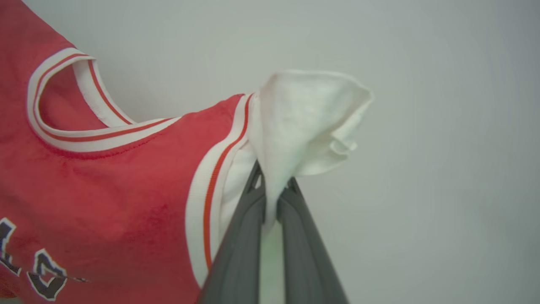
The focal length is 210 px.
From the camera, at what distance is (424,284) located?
0.367 meters

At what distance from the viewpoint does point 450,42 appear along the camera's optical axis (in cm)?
24.0

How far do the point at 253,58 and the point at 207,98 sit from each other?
0.087 m

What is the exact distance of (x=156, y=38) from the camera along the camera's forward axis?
0.285 metres

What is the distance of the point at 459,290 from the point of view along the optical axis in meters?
0.365

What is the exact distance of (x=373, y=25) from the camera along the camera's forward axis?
250 millimetres

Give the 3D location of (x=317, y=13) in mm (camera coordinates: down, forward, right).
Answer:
(-172, 256, 61)

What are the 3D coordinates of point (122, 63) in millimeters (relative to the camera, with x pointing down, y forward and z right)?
(-128, 300, -218)

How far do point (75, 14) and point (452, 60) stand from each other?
522 mm

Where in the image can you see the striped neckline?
[84,130]

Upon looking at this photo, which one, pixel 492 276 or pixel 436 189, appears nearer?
pixel 436 189

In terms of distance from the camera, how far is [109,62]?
30.1 cm

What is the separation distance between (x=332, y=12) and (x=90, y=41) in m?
0.349

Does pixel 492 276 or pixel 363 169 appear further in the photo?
pixel 492 276

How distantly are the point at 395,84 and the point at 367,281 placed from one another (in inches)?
13.85

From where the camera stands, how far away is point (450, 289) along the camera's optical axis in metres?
0.366

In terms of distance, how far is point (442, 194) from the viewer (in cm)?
31.2

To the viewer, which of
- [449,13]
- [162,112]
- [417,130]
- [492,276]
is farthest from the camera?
[492,276]
